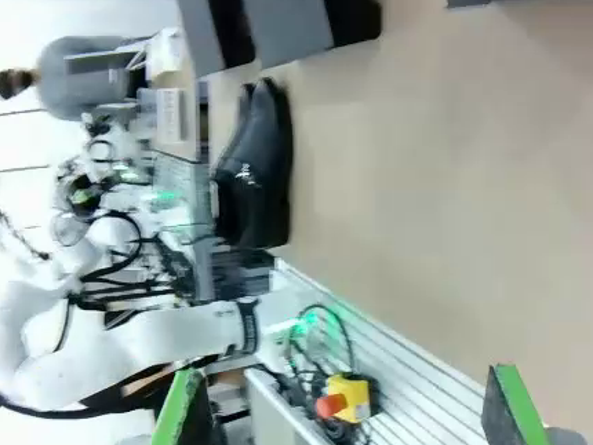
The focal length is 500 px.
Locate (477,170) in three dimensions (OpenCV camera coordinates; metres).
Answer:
(0.158, -0.047, 0.416)

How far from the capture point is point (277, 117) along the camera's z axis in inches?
29.62

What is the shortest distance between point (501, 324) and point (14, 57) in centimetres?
426.9

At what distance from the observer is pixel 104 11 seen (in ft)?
12.635

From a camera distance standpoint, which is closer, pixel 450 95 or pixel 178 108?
pixel 450 95

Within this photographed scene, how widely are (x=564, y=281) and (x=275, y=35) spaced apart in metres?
0.460

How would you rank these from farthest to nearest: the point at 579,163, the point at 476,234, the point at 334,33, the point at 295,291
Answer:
the point at 295,291 → the point at 334,33 → the point at 476,234 → the point at 579,163

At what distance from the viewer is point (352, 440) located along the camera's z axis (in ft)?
3.133

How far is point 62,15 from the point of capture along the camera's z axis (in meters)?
3.654

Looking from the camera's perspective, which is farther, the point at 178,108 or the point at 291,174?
the point at 178,108

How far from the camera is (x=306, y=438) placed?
102.5cm

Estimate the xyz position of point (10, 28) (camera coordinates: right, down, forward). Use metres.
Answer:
(-2.366, -1.606, 3.426)

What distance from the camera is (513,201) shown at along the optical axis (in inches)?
15.04

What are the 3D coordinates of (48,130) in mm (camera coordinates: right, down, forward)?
(-2177, -821, 3976)

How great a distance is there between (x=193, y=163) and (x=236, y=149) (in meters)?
1.403

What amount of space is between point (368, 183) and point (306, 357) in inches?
23.08

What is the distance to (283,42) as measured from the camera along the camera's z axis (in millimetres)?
602

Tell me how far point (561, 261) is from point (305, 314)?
759 millimetres

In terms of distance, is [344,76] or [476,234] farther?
[344,76]

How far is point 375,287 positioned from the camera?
58.4 centimetres

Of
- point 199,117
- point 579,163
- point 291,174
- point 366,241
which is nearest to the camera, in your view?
point 579,163

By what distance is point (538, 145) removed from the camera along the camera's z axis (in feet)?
1.157

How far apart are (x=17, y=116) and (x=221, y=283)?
2868 mm
